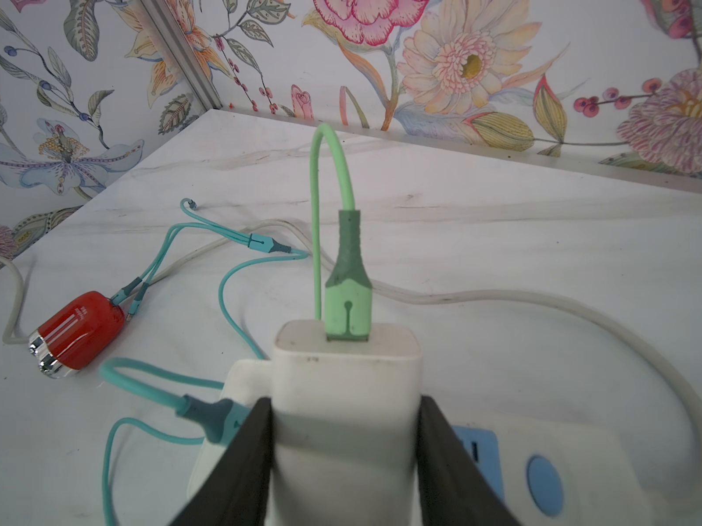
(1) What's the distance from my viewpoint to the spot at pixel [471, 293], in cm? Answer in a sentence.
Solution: The camera sees the spot at pixel [471, 293] at a depth of 22.3cm.
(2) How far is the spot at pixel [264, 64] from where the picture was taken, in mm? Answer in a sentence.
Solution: The spot at pixel [264, 64] appears at a camera distance of 452mm.
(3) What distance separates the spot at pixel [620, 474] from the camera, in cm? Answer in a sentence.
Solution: The distance between the lens and the spot at pixel [620, 474] is 13.3cm.
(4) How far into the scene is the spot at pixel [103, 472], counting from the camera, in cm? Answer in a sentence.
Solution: Along the camera's viewing axis, the spot at pixel [103, 472] is 21.5cm out.
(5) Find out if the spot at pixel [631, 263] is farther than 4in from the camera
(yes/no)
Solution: yes
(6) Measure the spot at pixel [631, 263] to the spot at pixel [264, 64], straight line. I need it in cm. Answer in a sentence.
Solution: The Euclidean distance from the spot at pixel [631, 263] to the spot at pixel [264, 64] measures 50.3cm.
